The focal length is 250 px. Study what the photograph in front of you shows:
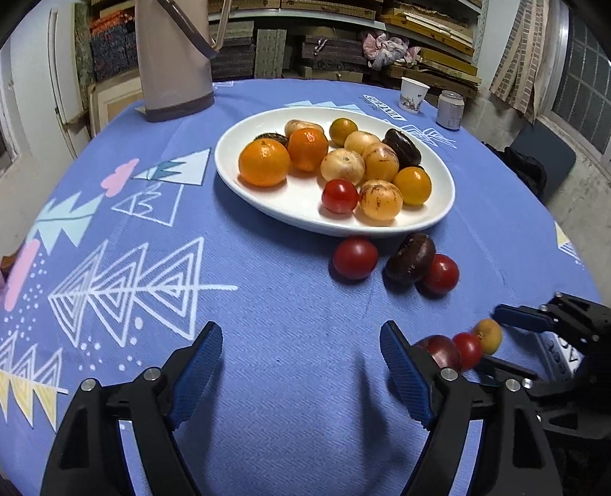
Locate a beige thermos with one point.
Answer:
[173, 51]

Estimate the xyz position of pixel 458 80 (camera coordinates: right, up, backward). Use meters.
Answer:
(1.013, 1.130, -1.104)

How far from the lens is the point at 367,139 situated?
24.9 cm

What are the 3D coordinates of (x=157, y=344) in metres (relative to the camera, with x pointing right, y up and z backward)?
(-0.097, -0.062, -0.131)

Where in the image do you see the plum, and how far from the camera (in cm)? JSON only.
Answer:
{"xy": [440, 349], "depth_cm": 11.3}

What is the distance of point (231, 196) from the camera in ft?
0.751

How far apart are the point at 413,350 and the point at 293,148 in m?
0.202

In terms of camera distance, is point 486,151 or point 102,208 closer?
point 102,208

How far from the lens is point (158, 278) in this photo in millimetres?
162

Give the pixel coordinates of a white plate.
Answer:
(233, 176)

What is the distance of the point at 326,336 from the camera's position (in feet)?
0.486

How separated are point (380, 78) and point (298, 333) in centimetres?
159.5

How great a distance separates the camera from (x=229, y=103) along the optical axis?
1.414 feet

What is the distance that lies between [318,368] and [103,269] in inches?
7.64

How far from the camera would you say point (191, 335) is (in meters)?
0.139

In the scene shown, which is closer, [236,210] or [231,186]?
[231,186]

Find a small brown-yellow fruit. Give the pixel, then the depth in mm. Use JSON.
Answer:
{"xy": [488, 334], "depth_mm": 131}

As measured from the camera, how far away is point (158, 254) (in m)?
0.177

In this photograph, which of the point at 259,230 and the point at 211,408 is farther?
the point at 259,230

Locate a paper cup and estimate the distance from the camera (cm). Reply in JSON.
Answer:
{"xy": [413, 94], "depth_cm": 46.9}

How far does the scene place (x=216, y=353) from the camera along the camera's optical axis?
10.7cm

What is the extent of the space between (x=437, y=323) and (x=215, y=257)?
0.177 metres

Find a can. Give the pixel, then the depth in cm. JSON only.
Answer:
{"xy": [450, 110], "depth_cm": 43.5}
